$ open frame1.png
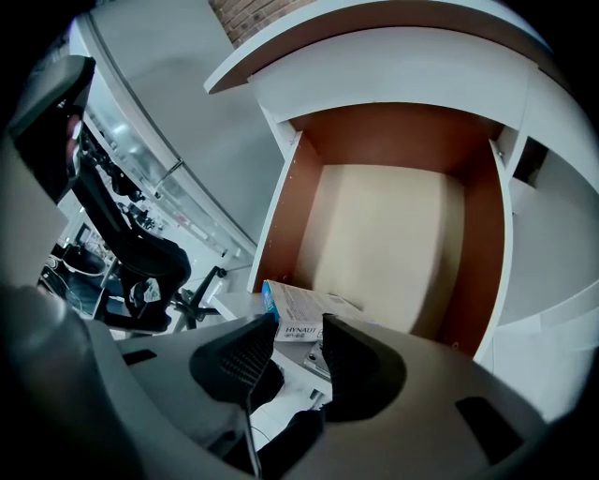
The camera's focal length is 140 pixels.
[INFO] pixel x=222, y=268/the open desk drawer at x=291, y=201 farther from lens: pixel x=222, y=268
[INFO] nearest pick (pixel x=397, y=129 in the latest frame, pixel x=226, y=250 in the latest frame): pixel x=397, y=129 in the latest frame
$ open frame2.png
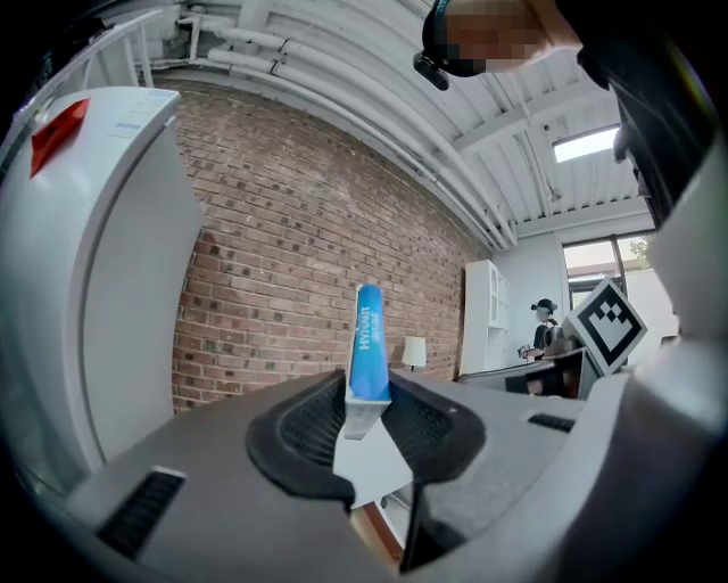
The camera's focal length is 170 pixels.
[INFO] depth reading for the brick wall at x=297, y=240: 0.81 metres
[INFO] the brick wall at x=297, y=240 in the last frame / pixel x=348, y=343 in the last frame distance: 0.61 metres
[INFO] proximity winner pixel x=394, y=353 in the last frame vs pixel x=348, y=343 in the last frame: pixel x=348, y=343 in the last frame
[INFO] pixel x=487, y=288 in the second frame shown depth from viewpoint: 1.67 metres
